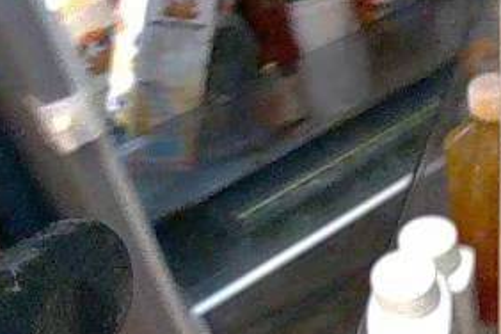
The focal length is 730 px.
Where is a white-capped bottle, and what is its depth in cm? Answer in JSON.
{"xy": [411, 301], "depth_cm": 45.9}
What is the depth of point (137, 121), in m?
0.69
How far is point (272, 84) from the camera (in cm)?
76.3
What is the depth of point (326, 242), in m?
0.73
